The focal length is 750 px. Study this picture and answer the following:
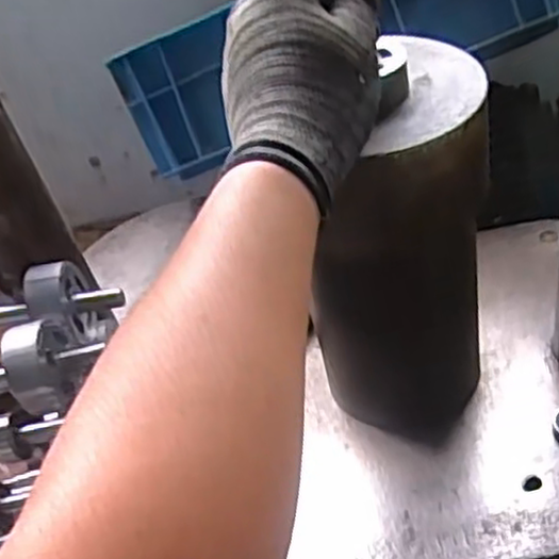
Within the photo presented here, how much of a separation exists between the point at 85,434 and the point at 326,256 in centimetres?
28.6

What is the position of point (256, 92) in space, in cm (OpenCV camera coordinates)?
(-0.9, -9.0, 40.8)

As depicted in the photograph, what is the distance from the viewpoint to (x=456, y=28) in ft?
2.466

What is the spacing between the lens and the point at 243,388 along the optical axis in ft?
0.886

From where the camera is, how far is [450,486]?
1.796 feet

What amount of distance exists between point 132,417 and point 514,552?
1.159 feet

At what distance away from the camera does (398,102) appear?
472 mm

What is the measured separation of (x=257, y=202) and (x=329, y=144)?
0.215 feet

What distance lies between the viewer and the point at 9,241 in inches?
19.88

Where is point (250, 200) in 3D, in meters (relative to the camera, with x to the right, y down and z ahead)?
(-0.011, -0.032, 0.349)

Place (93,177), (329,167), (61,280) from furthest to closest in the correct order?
(93,177) → (61,280) → (329,167)

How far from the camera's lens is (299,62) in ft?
1.309

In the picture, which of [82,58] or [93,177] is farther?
[93,177]

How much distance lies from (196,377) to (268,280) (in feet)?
0.258

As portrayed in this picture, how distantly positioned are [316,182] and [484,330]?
33.9cm

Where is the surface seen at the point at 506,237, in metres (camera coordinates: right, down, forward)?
(0.237, -0.044, 0.781)

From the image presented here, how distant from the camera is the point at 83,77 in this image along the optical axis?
3.625 ft

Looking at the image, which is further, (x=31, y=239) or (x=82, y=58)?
(x=82, y=58)

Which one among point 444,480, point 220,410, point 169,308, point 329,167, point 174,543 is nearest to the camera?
point 174,543

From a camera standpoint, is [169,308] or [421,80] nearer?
[169,308]

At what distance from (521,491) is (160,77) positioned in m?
0.524

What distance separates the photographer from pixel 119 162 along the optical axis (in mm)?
1174

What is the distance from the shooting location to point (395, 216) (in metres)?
0.458
